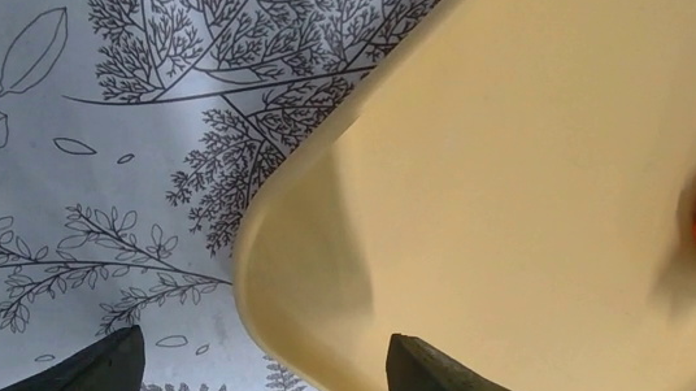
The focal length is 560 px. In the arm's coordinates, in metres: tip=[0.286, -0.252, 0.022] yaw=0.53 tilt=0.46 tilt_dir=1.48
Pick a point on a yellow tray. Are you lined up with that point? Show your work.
Yellow tray: pixel (470, 217)
Spot straight below the gripper: (260, 349)
Gap right in the picture ~ 0.065 m
Gap up in the picture ~ 0.027 m
Picture right, in the arm's axes = (cos(yaw), sin(yaw)) = (cos(0.53), sin(0.53)) = (0.863, 0.506)
Picture up, in the arm's axes = (-sin(yaw), cos(yaw)) = (-0.506, 0.863)
Move = gap right * picture right + gap up * picture up = 0.065 * (0.863, 0.506) + 0.027 * (-0.506, 0.863) = (0.042, 0.056) m
Target = tip + move = (0.286, -0.252) + (0.042, 0.056) = (0.328, -0.196) m
Distance to move = sqrt(0.042**2 + 0.056**2) = 0.070 m
Lined up (within 0.02 m)? 0.070 >= 0.02, so no
